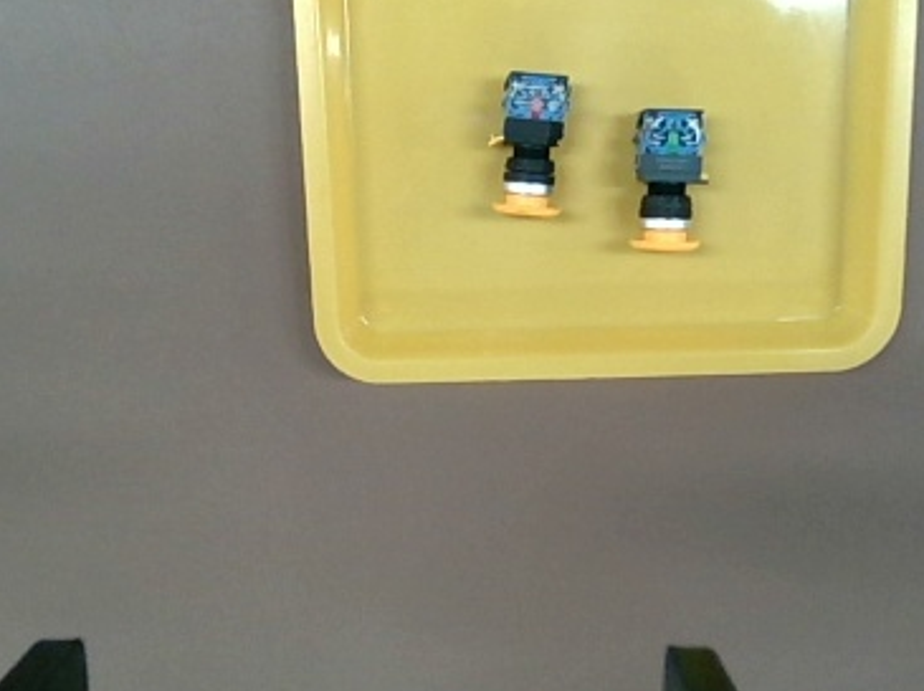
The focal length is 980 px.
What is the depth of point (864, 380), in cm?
58.3
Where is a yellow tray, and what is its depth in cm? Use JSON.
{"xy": [755, 3], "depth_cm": 54.6}
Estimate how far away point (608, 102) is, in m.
0.560
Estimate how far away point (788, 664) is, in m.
0.621
